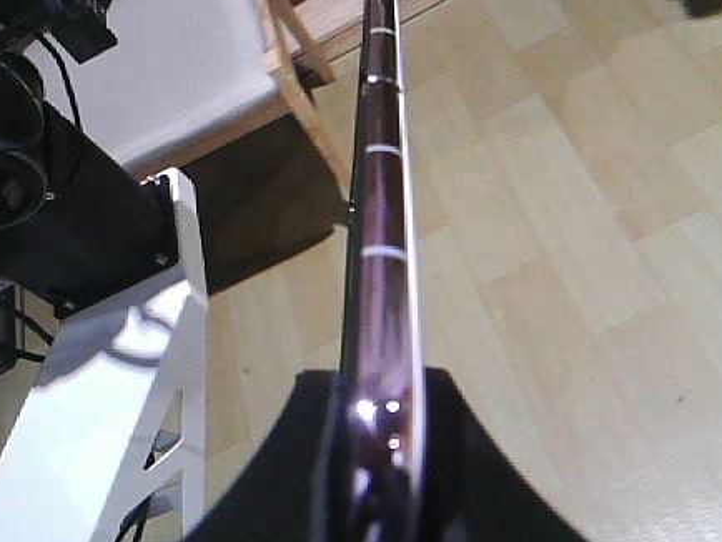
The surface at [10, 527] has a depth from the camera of 48.0 cm.
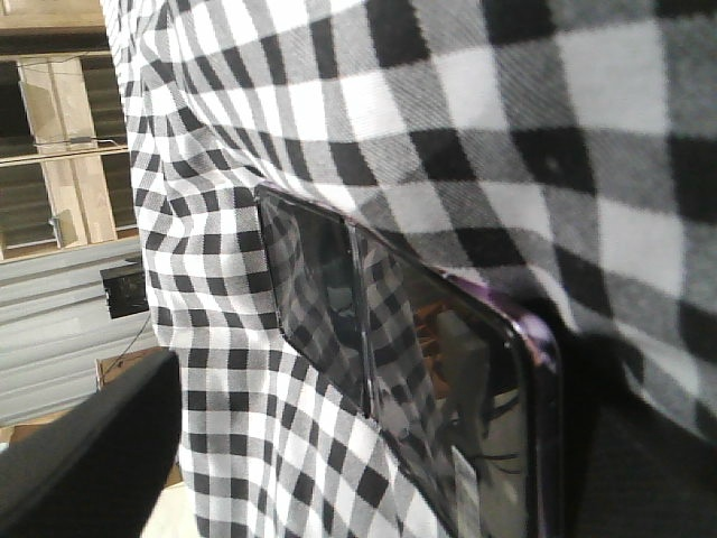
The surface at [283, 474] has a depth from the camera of 22.8 cm.
